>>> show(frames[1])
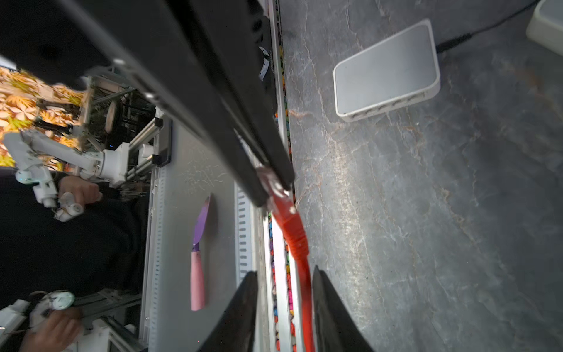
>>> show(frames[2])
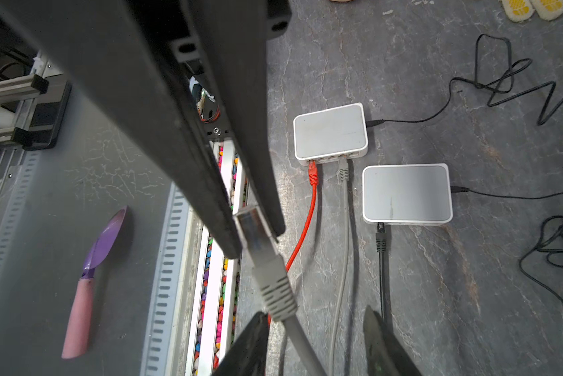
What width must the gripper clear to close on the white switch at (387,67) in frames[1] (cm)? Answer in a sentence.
The physical width of the white switch at (387,67) in frames[1] comes out to 7.4 centimetres.
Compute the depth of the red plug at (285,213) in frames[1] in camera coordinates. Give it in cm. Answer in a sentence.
The range from the camera to the red plug at (285,213) in frames[1] is 8.0 centimetres.
